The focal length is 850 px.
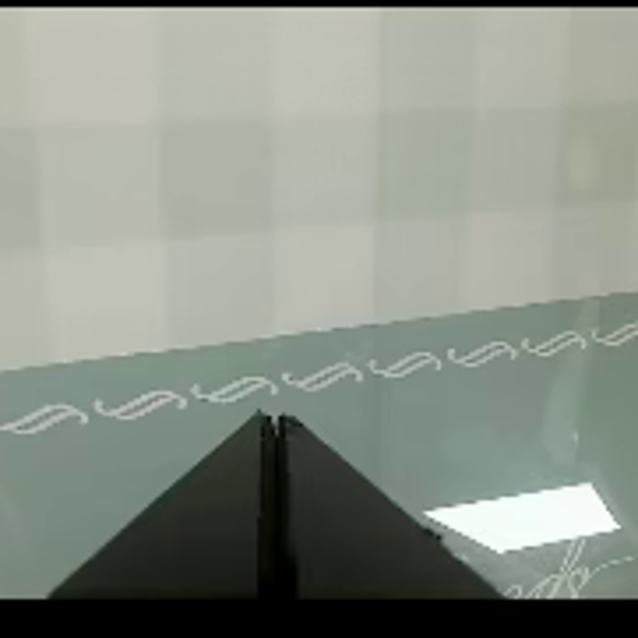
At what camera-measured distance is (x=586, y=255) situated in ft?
1.17

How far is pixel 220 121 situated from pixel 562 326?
0.17 m

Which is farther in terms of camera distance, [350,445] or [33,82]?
[350,445]

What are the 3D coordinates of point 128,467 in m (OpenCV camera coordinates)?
(-0.068, 0.053, 0.303)

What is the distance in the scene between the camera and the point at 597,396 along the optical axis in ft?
1.24

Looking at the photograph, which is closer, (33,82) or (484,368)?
(33,82)

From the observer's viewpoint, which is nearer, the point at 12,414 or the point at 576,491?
the point at 12,414

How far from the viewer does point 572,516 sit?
39.0 cm

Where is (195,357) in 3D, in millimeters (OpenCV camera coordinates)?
(-44, 14, 302)

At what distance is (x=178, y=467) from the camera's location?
1.016 feet

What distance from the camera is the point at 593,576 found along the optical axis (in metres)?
0.40

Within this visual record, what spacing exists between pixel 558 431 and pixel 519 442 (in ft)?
0.07

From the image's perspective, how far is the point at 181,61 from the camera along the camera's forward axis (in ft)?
0.90

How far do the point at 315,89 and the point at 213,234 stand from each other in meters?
0.06

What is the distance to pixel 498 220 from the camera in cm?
33.5

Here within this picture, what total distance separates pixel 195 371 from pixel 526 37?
17.5 centimetres

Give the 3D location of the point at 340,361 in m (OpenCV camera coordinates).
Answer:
(0.008, 0.016, 0.325)

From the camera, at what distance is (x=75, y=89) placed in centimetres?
26.4

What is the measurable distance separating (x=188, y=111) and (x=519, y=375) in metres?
0.18

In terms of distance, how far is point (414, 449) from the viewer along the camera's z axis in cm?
34.8
